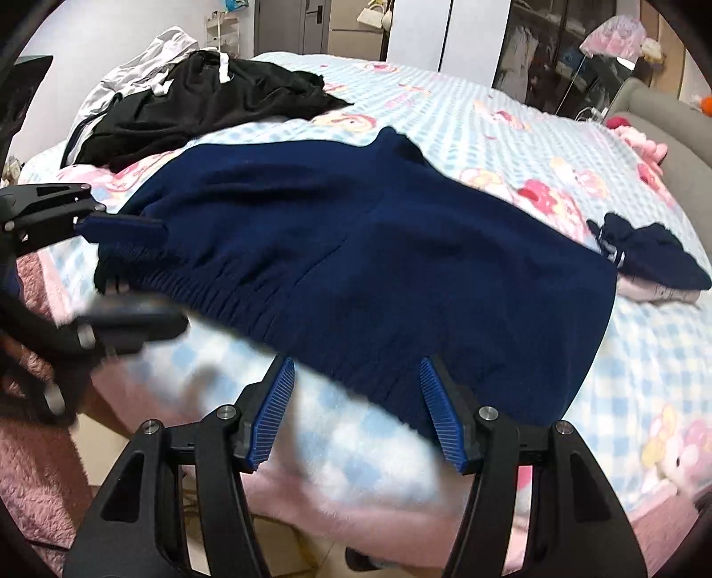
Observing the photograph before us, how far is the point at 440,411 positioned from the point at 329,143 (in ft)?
0.896

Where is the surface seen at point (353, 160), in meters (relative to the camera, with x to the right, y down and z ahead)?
(-0.001, -0.121, 0.237)

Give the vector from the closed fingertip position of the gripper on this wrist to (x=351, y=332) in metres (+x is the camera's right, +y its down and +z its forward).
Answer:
(-0.002, -0.015, 0.008)

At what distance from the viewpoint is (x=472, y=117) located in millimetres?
535

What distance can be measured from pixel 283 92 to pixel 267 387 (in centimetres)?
48.1

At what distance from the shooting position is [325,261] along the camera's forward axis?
0.161m

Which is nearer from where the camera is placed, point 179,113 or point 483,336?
point 483,336

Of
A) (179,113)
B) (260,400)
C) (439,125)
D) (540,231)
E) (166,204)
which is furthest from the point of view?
(439,125)

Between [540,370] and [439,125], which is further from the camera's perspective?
[439,125]

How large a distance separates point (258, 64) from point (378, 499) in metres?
0.712

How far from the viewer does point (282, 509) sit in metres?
0.090

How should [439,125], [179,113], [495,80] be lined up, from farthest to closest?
1. [495,80]
2. [439,125]
3. [179,113]

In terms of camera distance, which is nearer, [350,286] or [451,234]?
[350,286]

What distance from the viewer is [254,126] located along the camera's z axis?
1.094 feet

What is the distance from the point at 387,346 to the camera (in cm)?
13.3

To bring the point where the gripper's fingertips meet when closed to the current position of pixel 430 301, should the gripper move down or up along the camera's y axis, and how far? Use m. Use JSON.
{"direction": "up", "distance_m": 0.030}

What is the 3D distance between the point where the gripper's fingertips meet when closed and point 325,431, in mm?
36

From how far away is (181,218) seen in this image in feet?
0.563

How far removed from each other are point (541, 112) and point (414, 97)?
715 millimetres

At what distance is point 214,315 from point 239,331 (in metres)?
0.019

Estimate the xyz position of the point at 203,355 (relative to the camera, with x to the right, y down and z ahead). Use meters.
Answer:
(-0.082, 0.036, 0.130)

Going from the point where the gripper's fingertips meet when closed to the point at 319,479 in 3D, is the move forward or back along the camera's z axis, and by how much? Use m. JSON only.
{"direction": "back", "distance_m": 0.029}

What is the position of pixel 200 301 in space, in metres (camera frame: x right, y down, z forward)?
(-0.092, 0.007, 0.145)

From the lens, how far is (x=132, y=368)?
0.385ft

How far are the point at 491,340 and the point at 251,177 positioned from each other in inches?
8.30

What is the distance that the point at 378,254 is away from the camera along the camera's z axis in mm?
162

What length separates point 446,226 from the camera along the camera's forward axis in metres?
0.180
